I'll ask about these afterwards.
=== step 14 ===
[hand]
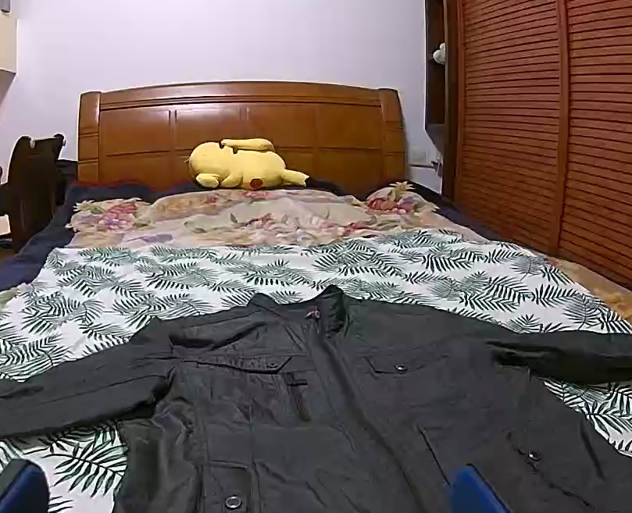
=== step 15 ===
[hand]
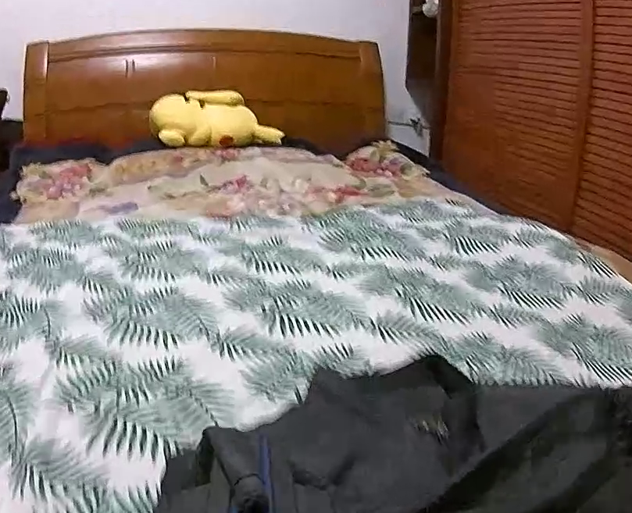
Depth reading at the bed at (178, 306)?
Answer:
64.8cm.
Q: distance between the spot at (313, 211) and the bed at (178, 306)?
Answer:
56.3cm.
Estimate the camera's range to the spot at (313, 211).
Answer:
114.9cm.
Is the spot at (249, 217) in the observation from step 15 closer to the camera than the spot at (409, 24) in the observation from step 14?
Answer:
Yep.
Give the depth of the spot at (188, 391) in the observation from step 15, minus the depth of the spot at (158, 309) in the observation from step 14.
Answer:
-35.9cm.
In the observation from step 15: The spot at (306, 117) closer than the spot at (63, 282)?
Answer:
Nope.
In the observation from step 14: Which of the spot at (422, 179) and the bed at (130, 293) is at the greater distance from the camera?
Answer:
The spot at (422, 179).
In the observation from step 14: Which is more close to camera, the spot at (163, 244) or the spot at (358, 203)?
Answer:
The spot at (163, 244).
